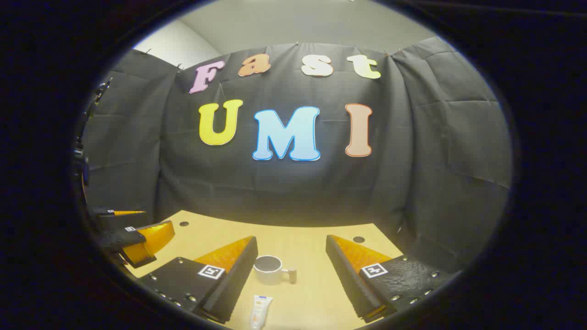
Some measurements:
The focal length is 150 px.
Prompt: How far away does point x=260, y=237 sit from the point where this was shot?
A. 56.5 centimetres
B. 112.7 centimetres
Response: A.

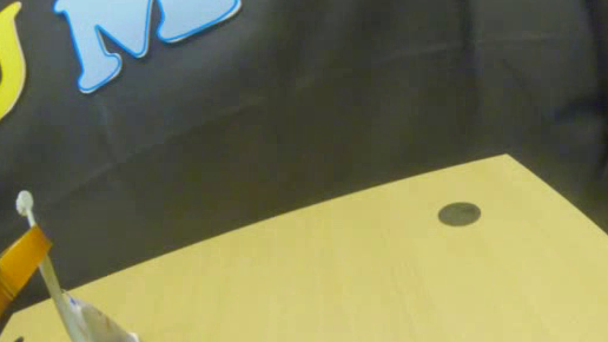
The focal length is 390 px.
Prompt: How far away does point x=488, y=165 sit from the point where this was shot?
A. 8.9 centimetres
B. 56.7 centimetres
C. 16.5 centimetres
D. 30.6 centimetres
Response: B.

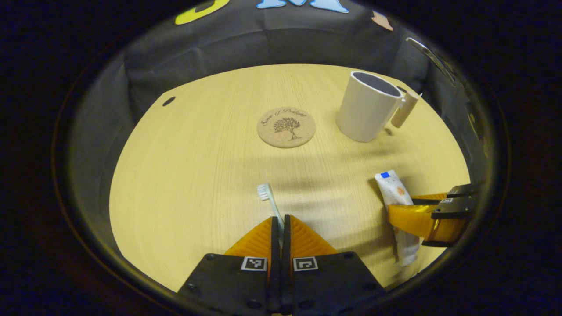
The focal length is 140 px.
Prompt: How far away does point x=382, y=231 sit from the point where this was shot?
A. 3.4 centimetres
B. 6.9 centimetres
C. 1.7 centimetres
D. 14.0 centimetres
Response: D.

